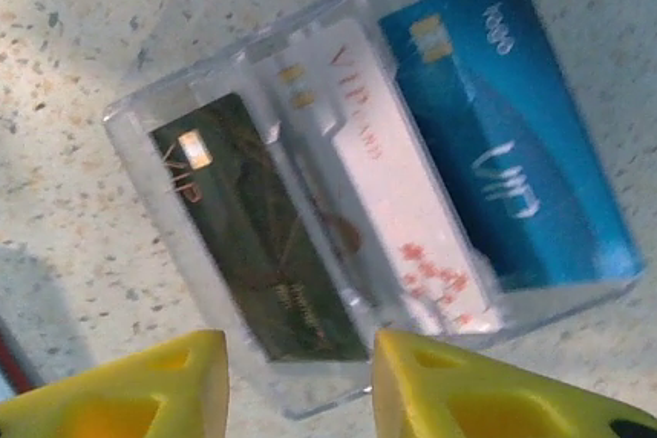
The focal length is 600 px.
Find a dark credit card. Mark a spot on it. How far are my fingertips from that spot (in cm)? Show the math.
Where the fingertips would meet: at (300, 360), depth ≈ 9.3 cm
Dark credit card: at (219, 163), depth ≈ 16.9 cm
Ahead = object depth - fingertip depth = 16.9 - 9.3 = 7.6 cm
Right of the fingertips ≈ -2.2 cm
Down from the fingertips ≈ -2.8 cm
Distance = √(ahead² + right² + down²) = √(7.6² + (-2.2)² + (-2.8)²) = 8.4 cm
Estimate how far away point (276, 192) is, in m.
0.163
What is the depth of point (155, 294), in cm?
20.9
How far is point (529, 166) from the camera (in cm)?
15.4
